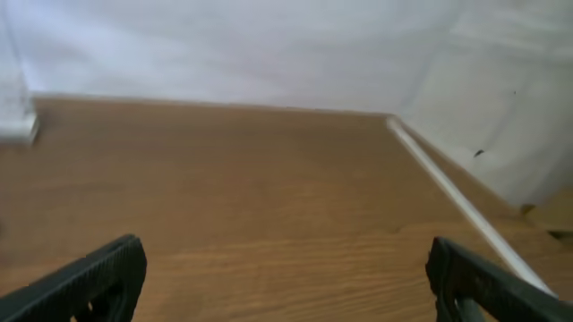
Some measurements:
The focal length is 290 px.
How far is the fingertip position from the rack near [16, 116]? About 0.436 m from the rack near [16, 116].
